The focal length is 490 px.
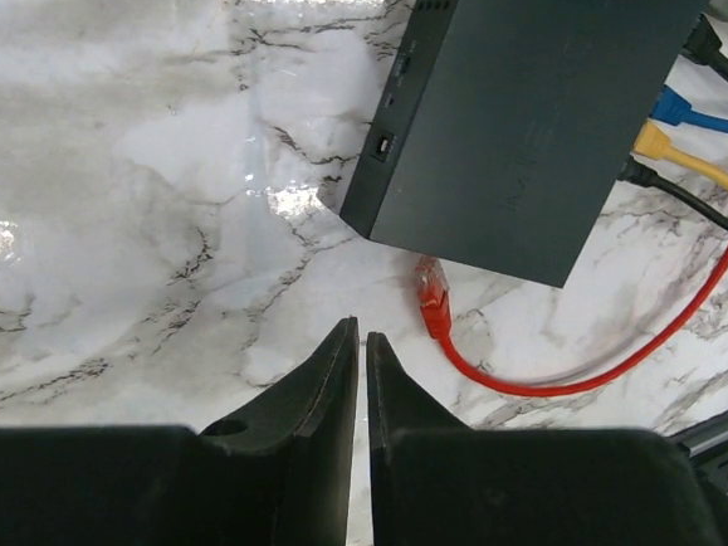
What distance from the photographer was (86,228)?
0.146 meters

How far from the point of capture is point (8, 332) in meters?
0.149

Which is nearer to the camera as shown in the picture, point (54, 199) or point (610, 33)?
point (54, 199)

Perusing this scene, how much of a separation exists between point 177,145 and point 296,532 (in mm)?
117

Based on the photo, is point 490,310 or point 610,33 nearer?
point 610,33

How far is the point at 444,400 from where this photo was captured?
0.246 m

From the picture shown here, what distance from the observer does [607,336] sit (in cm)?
28.3

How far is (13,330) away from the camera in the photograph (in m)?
0.149

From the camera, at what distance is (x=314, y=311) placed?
0.629 feet

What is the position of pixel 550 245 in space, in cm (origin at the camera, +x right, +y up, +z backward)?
(7.5, 1.1, -19.5)

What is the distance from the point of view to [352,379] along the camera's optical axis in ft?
0.437

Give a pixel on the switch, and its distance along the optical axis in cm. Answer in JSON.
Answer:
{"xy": [541, 100], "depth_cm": 16.6}

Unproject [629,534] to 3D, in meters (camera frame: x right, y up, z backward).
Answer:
(0.016, -0.016, -0.028)

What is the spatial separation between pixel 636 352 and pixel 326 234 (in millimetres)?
212

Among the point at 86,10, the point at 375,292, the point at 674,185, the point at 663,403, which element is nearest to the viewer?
the point at 86,10

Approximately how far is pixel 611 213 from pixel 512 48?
0.123 m

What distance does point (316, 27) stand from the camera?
150 mm

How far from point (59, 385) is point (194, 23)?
0.121 m
